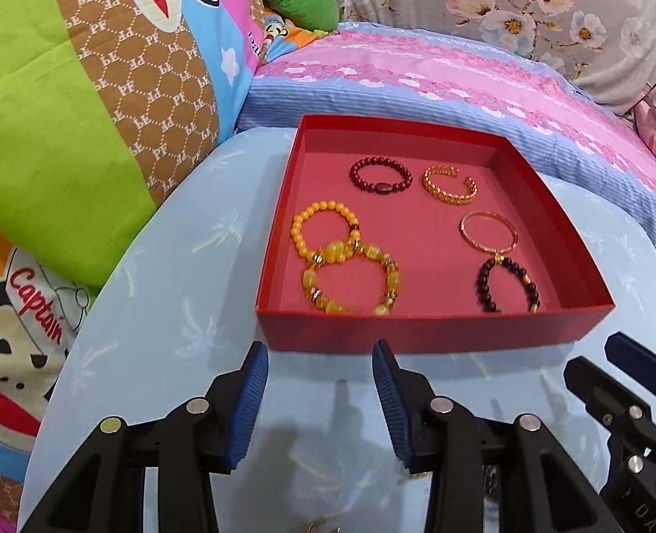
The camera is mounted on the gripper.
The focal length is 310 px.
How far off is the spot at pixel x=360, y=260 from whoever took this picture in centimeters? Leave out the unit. 23.0
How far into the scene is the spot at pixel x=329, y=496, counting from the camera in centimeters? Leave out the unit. 12.9
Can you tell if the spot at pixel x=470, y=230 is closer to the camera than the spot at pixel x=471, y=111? yes
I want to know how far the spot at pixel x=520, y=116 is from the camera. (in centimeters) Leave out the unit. 39.3
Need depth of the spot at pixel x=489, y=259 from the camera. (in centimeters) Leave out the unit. 22.6
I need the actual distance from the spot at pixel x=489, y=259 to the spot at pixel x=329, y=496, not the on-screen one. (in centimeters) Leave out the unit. 20.7
